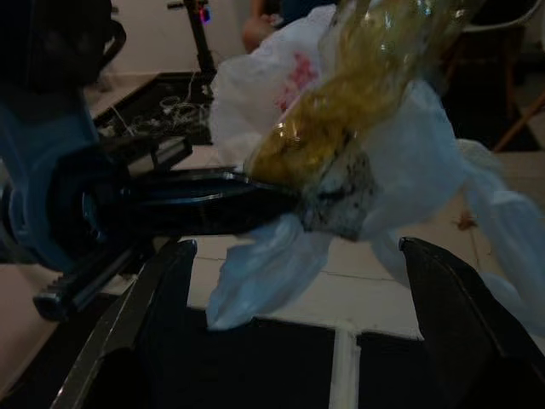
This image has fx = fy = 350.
The depth of the point at column 513, row 324 is 2.7 in.
The depth of the point at column 96, row 217 is 5.5 in.
The depth of the point at column 358, row 193 is 5.5 in.
The depth of the point at column 290, row 129 is 4.8 in.
The depth of the point at column 161, row 158 is 6.4 in.
The depth of the point at column 512, row 328 is 2.7 in.
The point at column 37, row 254 is at a depth of 5.4 in.
